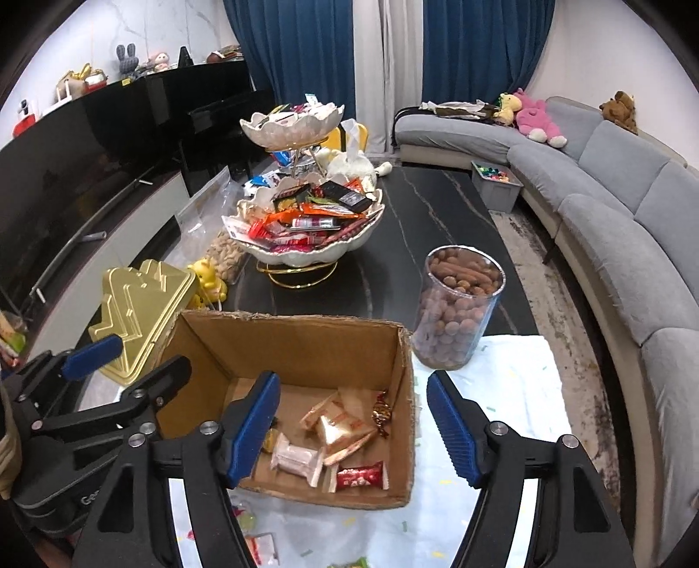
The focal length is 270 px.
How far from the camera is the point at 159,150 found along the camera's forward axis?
3.937 feet

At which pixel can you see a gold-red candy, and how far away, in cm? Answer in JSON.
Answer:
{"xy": [382, 413], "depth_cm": 29.4}

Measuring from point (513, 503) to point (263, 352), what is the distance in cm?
27.6

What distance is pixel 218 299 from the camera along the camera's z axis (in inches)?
17.87

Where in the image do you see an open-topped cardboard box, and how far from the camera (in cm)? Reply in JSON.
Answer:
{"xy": [297, 350], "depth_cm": 27.1}

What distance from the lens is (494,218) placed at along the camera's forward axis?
1.372m

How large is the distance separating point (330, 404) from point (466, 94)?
2.635 metres

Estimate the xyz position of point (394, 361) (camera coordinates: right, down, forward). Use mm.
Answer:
(42, 63, 270)

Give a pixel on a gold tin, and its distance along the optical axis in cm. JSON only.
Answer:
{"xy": [140, 315], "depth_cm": 27.6}

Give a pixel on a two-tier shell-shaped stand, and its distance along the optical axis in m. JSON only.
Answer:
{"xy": [306, 254], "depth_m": 0.378}

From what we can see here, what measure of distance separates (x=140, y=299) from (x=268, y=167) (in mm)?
1960

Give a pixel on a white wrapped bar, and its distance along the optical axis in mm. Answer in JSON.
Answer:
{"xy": [297, 459], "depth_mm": 254}

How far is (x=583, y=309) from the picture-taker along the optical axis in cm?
88.8

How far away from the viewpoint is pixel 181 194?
1.310m

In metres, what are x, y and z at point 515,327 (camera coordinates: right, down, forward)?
(0.276, 0.046, 0.399)

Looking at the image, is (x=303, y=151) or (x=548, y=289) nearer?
(x=303, y=151)

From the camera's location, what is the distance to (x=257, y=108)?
5.615ft

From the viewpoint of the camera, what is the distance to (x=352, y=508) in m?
0.132

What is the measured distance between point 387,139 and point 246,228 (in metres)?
2.179

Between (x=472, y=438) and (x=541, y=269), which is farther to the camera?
(x=541, y=269)

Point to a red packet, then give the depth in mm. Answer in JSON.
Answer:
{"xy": [363, 476], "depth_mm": 245}

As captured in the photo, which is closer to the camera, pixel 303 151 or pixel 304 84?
pixel 303 151

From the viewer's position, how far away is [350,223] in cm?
42.0
